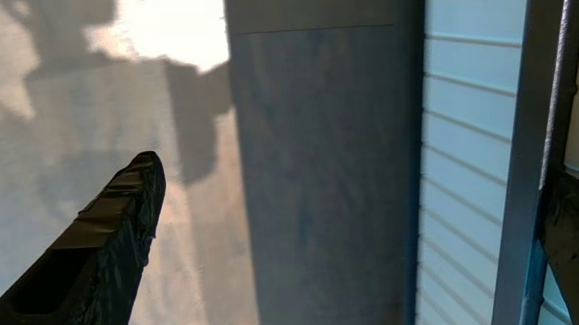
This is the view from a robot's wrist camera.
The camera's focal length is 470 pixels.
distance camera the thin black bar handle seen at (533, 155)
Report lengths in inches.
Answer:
That's 4.7 in.
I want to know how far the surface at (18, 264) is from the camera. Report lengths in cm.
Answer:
It's 36.1 cm away.
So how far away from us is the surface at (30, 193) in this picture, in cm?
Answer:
About 34.9 cm from the camera.
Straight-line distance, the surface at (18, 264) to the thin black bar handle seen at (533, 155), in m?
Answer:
The distance is about 0.371 m.
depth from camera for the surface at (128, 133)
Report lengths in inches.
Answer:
It's roughly 13.9 in from the lens.
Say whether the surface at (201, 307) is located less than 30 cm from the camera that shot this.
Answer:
No.
